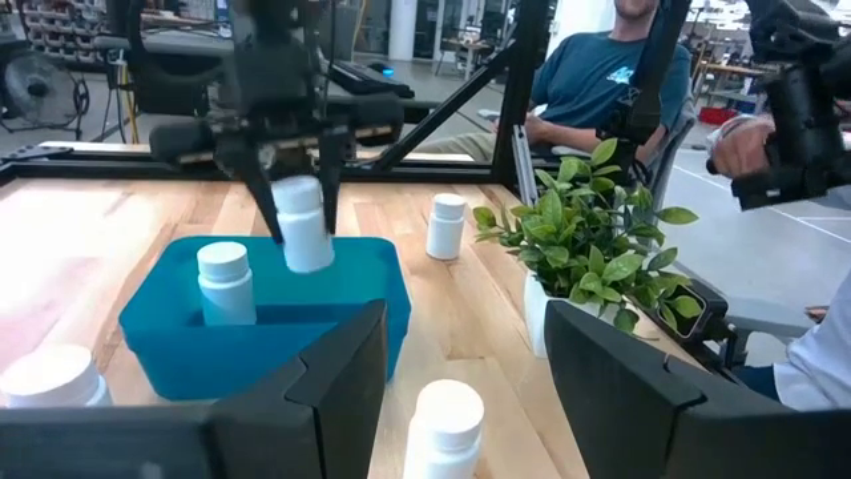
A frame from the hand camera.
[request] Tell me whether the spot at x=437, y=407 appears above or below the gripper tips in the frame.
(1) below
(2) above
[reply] 1
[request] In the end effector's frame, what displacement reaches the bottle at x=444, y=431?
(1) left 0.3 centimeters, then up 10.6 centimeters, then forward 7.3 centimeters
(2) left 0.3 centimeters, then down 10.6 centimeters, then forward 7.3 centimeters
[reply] 2
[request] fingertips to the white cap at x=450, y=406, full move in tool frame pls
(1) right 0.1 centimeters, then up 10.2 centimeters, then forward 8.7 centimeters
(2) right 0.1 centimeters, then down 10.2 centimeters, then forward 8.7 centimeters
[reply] 2
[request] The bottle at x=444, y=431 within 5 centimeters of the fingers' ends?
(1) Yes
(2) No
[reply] 2
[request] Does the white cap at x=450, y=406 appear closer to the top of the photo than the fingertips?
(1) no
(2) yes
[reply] 1
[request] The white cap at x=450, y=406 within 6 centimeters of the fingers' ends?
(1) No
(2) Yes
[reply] 1
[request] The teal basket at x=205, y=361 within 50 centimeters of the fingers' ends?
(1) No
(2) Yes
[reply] 2
